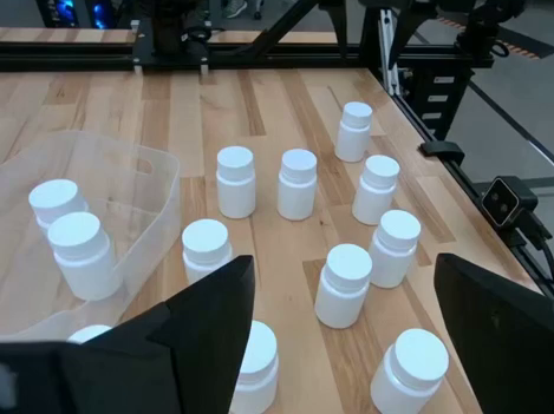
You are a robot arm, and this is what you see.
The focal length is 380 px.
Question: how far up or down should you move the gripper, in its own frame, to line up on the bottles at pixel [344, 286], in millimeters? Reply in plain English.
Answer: Shift 102 millimeters down to line up.

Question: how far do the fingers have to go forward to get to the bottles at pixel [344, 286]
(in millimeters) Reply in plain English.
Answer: About 158 millimeters, forward only.

